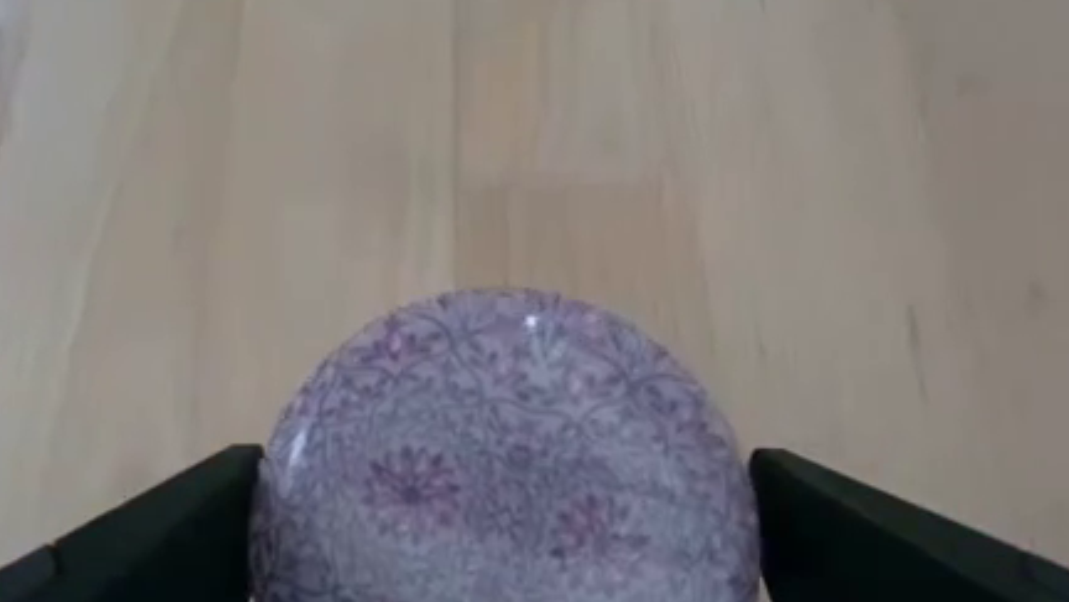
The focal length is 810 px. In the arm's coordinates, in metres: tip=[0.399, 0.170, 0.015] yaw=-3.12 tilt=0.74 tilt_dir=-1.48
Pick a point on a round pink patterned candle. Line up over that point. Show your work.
Round pink patterned candle: at (506, 523)
Spot straight below the gripper: (517, 479)
Error right in the picture ~ -0.002 m
Error up in the picture ~ -0.009 m
Picture right, in the arm's axes = (cos(yaw), sin(yaw)) = (cos(-3.12), sin(-3.12)) = (-1.000, -0.022)
Picture up, in the arm's axes = (-sin(yaw), cos(yaw)) = (0.022, -1.000)
Move = error right * picture right + error up * picture up = -0.002 * (-1.000, -0.022) + (-0.009) * (0.022, -1.000) = (0.002, 0.009) m
Goal = tip + move = (0.399, 0.170) + (0.002, 0.009) = (0.401, 0.179) m
Distance to move = sqrt(0.002**2 + 0.009**2) = 0.009 m
Lined up to begin with (within 0.02 m)? 0.009 < 0.02, so yes
